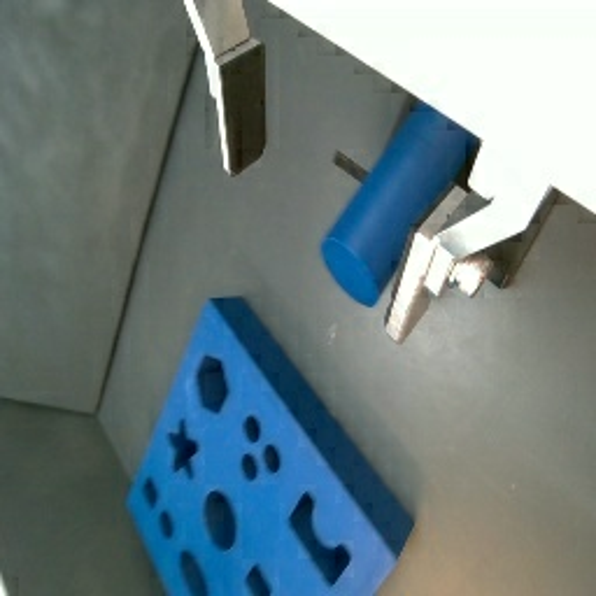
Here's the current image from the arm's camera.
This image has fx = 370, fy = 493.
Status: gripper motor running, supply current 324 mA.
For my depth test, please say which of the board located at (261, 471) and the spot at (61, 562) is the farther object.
the spot at (61, 562)
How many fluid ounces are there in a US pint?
16 US fluid ounces
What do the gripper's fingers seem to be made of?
Shiny metal
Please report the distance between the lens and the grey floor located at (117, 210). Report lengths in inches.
approx. 17.9 inches
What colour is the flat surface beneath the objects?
The surface is grey.
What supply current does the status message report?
The reported supply current is 324 mA.
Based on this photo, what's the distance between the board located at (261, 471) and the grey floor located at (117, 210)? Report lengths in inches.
approx. 12.1 inches
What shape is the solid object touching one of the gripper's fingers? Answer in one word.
Cylinder
